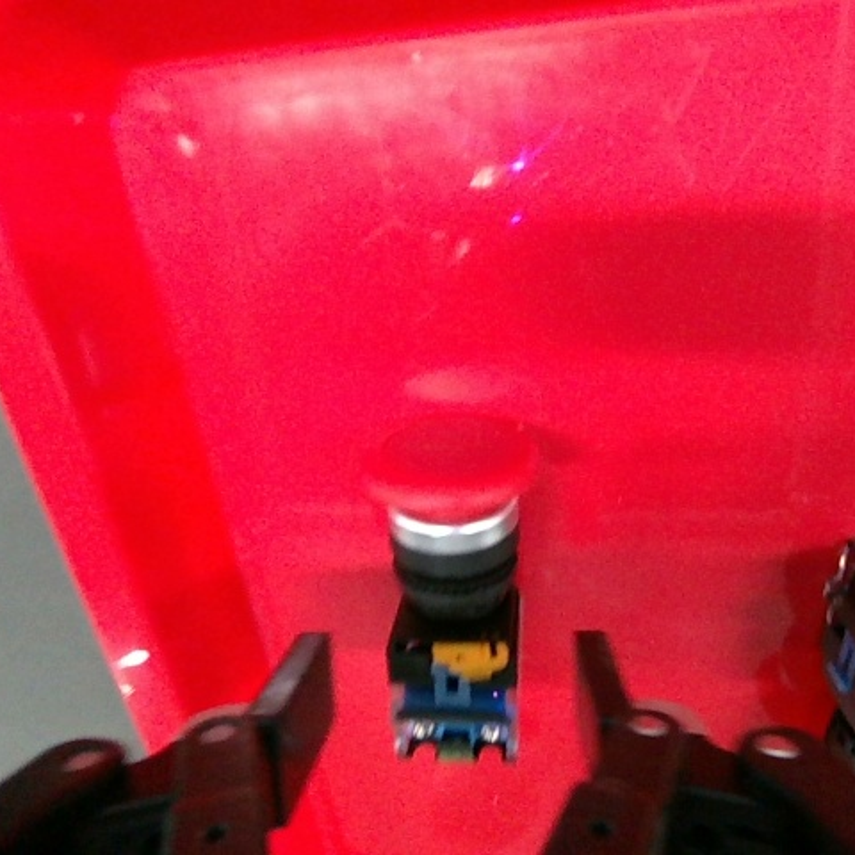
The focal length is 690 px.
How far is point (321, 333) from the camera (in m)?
0.161
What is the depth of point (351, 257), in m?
0.154
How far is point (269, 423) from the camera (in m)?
0.171
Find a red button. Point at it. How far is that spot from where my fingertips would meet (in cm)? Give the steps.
Where the fingertips would meet: at (453, 696), depth ≈ 16.4 cm
Red button: at (446, 467), depth ≈ 14.3 cm
Forward = object depth - fingertip depth = 14.3 - 16.4 = -2.1 cm
Right of the fingertips ≈ 0.0 cm
Down from the fingertips ≈ -5.6 cm
Total distance = √(forward² + right² + down²) = √((-2.1)² + 0.0² + (-5.6)²) = 6.0 cm
